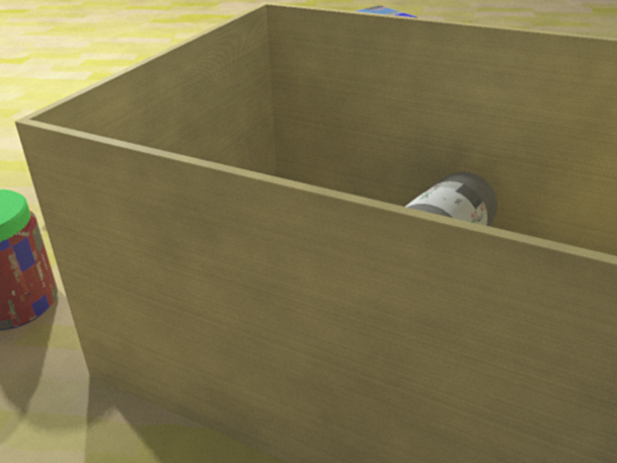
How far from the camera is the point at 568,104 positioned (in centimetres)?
53.8

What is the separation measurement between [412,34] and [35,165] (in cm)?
32.7

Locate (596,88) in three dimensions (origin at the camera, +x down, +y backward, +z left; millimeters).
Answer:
(-110, -522, -222)

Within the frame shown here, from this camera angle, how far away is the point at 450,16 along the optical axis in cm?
134.3

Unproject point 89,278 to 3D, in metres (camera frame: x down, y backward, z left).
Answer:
(0.032, -0.457, 0.152)

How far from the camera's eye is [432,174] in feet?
2.06

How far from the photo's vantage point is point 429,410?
361mm

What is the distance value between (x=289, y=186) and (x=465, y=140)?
1.020ft

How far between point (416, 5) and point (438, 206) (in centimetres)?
104.2

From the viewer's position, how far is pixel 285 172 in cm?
71.2

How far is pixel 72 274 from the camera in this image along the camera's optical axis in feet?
1.52

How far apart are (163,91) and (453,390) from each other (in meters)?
0.32

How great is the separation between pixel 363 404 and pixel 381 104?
1.051ft

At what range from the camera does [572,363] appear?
301mm

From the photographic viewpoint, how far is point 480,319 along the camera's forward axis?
1.028 feet

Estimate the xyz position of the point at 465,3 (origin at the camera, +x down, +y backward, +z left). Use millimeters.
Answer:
(-481, -1421, -331)

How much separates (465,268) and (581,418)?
9.2 cm

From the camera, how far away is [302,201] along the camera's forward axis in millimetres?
329
